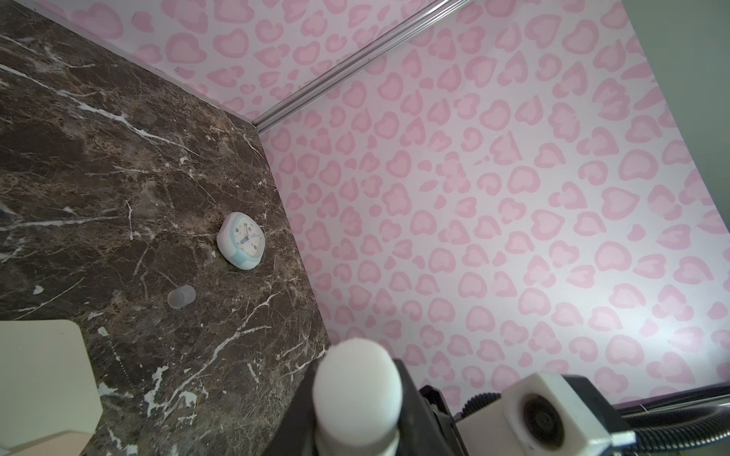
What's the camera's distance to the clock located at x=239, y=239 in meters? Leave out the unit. 0.479
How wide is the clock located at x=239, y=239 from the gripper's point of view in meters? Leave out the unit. 0.090
